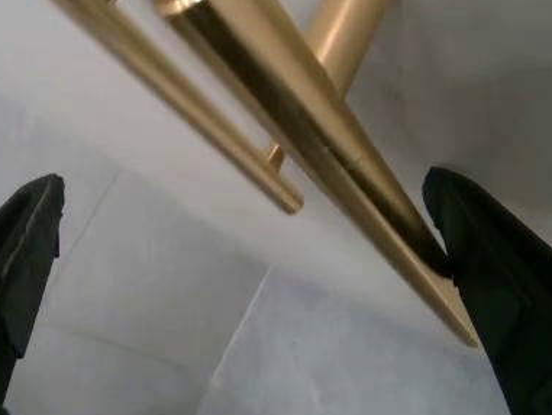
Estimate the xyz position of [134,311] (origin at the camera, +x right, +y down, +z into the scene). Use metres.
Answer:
(-0.194, 0.142, 0.635)

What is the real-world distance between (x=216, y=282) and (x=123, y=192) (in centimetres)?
23.7

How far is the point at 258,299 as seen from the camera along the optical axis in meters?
0.828

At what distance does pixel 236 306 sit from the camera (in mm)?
786

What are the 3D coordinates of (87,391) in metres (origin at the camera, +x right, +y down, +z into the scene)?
(-0.256, 0.251, 0.624)

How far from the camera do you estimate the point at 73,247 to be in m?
0.541

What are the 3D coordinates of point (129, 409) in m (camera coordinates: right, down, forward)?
(-0.219, 0.303, 0.694)

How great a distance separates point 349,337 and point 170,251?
1.069 ft

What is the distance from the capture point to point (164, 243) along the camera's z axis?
0.633m

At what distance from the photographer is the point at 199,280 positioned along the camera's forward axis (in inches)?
27.75

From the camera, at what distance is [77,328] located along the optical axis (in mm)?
578

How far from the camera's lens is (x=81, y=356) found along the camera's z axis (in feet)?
1.961

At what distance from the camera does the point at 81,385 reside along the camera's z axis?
2.016 feet

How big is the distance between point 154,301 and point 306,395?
298 millimetres

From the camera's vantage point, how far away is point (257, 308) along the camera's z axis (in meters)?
0.833

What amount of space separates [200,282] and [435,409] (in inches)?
14.33

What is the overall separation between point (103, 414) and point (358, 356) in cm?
39.0
